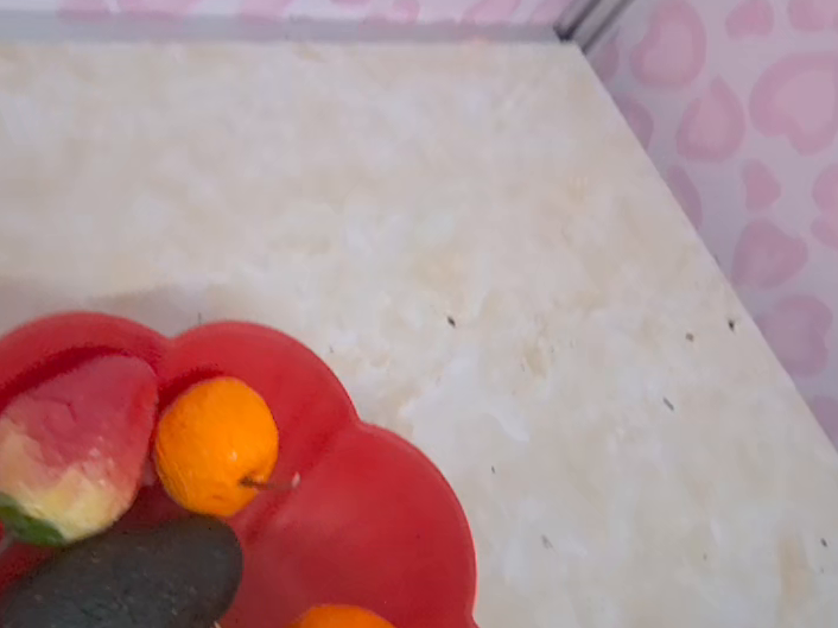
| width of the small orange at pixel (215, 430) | 5.0cm |
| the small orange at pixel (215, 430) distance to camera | 30.9cm |
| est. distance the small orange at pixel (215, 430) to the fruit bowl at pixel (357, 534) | 8.2cm |
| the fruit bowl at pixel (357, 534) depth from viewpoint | 34.7cm |
